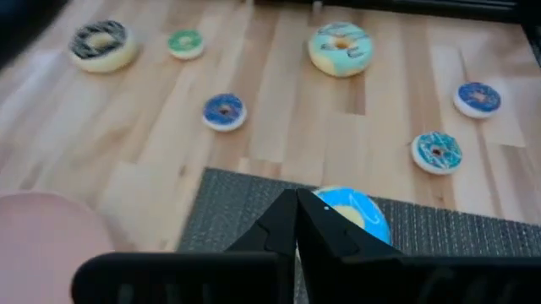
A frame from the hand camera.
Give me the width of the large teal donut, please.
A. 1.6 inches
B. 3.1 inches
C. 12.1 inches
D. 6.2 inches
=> B. 3.1 inches
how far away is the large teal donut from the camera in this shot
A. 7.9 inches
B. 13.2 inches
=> B. 13.2 inches
